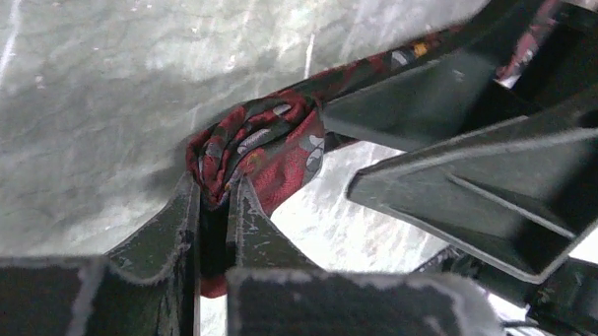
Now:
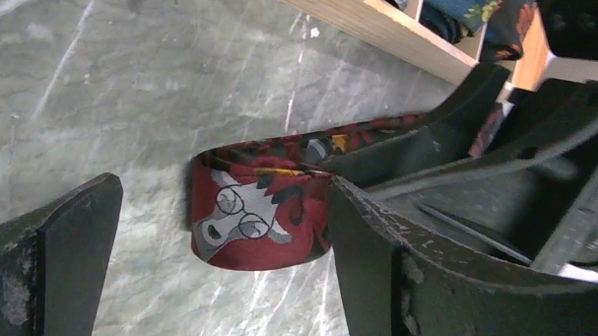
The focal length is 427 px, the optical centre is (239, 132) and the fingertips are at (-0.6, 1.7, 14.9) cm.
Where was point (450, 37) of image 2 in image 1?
out of view
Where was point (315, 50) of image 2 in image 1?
out of view
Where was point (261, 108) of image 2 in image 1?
[273, 65]
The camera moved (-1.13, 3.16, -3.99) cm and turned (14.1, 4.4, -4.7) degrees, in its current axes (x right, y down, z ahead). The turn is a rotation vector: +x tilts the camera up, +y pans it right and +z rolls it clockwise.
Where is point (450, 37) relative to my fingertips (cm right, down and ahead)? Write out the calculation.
Same point in image 1: out of view, so can't triangulate
Estimated depth ≈ 28.0 cm
Right of the camera ≈ 14.0 cm
Down from the camera ≈ -6.3 cm
From the fingertips = (right, down, depth) - fingertips = (14.0, -6.3, 28.0) - (-0.6, 1.7, 14.9) = (14.6, -8.0, 13.1) cm
Between the fingers? no
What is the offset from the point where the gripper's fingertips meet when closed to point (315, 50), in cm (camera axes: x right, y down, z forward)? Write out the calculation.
Same point in image 1: out of view, so can't triangulate
Estimated depth ≈ 25.8 cm
Right of the camera = (x - centre x) × depth / focal length = (315 - 239) × 25.8 / 427 = 4.6 cm
Down from the camera = (y - centre y) × depth / focal length = (50 - 132) × 25.8 / 427 = -5.0 cm
From the fingertips = (right, down, depth) - fingertips = (4.6, -5.0, 25.8) - (-0.6, 1.7, 14.9) = (5.2, -6.7, 10.9) cm
Between the fingers? no
